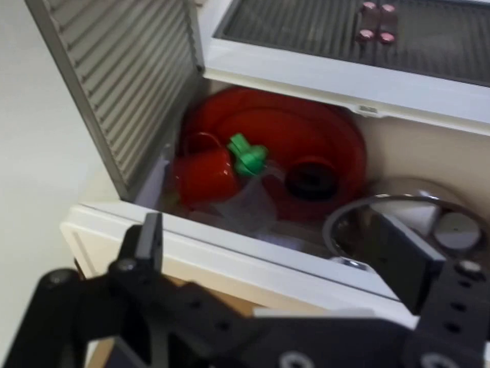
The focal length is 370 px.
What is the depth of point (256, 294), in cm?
28.4
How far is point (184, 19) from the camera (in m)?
0.394
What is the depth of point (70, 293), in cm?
10.1
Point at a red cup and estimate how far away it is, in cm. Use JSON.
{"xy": [204, 175], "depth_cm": 53.0}
